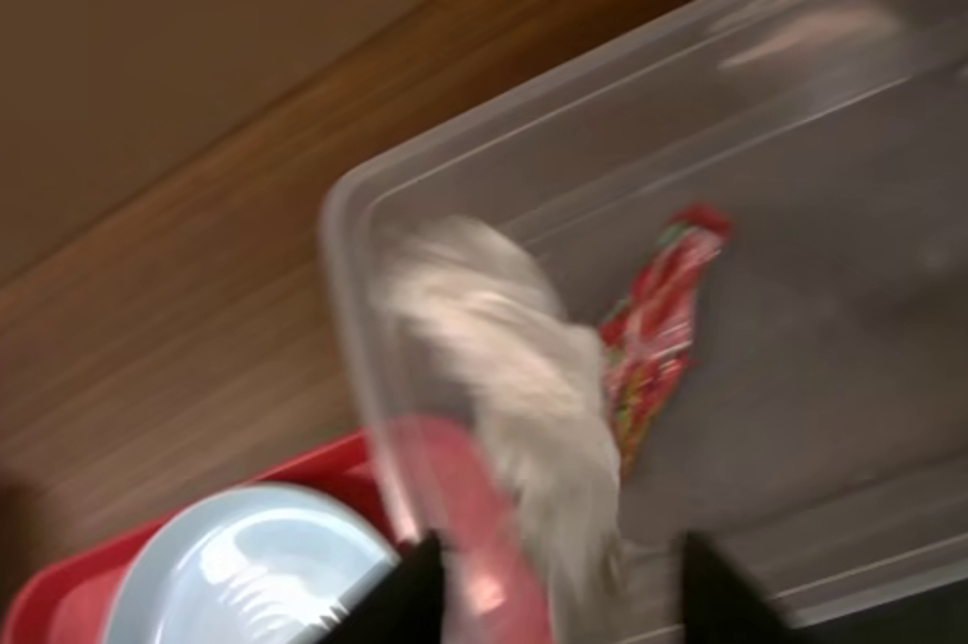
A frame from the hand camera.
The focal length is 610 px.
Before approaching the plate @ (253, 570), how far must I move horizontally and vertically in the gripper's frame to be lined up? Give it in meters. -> left 0.156 m / down 0.162 m
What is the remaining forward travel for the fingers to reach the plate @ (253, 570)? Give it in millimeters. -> ~154 mm
